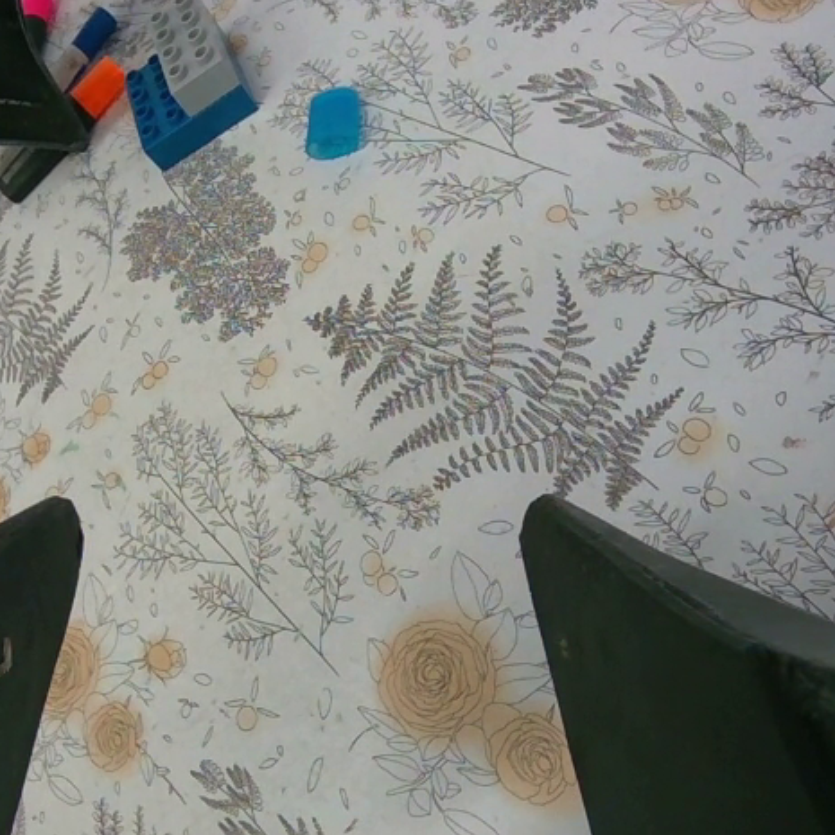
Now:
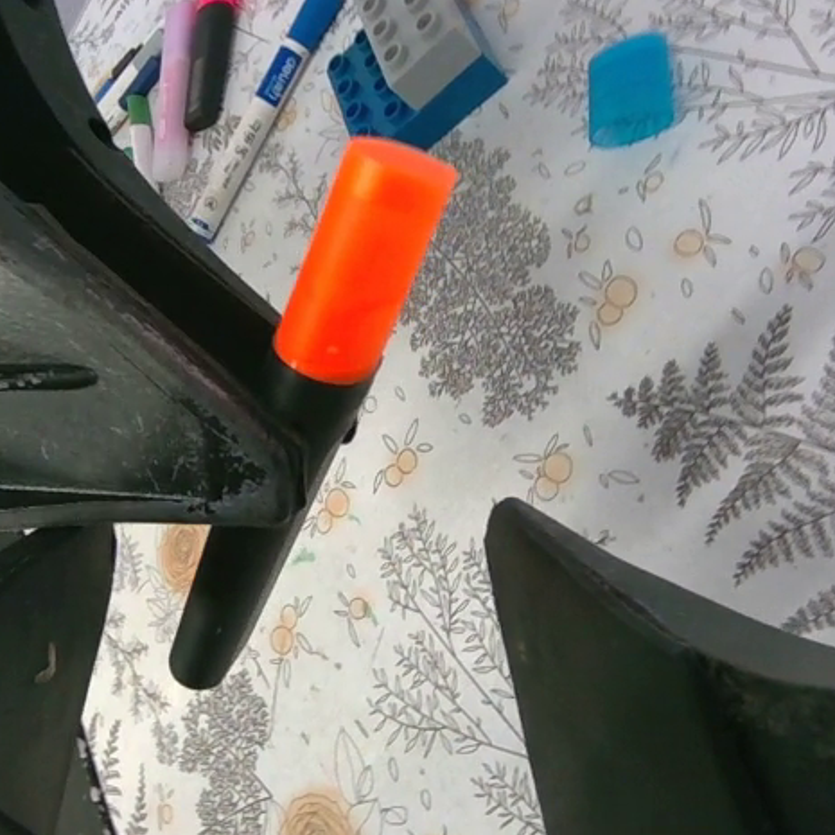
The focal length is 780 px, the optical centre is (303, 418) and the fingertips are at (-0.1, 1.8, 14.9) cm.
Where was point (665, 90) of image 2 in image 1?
[355, 126]
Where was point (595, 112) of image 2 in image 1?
[311, 134]
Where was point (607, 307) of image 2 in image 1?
[308, 262]
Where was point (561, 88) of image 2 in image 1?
[292, 118]
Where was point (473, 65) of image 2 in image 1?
[233, 90]
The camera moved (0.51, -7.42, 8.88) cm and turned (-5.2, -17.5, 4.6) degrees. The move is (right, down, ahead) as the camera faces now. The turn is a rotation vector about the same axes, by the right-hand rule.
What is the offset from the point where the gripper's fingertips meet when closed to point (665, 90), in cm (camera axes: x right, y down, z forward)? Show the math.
Match in image 1: (355, 126)
Lens distortion: small
Corrected for the turn = (355, 126) rotated by (5.2, 17.5, -4.6) degrees = (585, 5)
Parallax in y = 5 - 90 = -85 px
Pixels from centre = 5 - 418 = -413 px
Depth = (focal length * move down - pixels from centre * move ahead) / parallax = (780 * (-7.42) - (-413) * 8.88) / (-85) = (-5787.6 - (-3667.44)) / (-85) = -2120.16 / (-85) = 24.9 cm
Right of the camera ≈ 11.7 cm
Down from the camera ≈ -10.6 cm
From the fingertips = (right, down, depth) - fingertips = (11.7, -10.6, 24.9) - (-0.1, 1.8, 14.9) = (11.8, -12.4, 10.0) cm
Would closing now pinch that exact spot? no
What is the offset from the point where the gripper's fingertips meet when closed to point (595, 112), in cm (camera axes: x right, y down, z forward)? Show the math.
Match in image 1: (311, 134)
Lens distortion: small
Corrected for the turn = (311, 134) rotated by (5.2, 17.5, -4.6) degrees = (534, 24)
Parallax in y = 24 - 112 = -88 px
Pixels from centre = 24 - 418 = -394 px
Depth = (focal length * move down - pixels from centre * move ahead) / parallax = (780 * (-7.42) - (-394) * 8.88) / (-88) = (-5787.6 - (-3498.72)) / (-88) = -2288.88 / (-88) = 26.0 cm
Right of the camera = (x - centre x) * depth / focal length = (595 - 303) * 26.0 / 780 = 9.7 cm
Down from the camera = (y - centre y) * depth / focal length = (112 - 418) * 26.0 / 780 = -10.2 cm
From the fingertips = (right, down, depth) - fingertips = (9.7, -10.2, 26.0) - (-0.1, 1.8, 14.9) = (9.8, -12.0, 11.1) cm
Would closing now pinch that exact spot? no
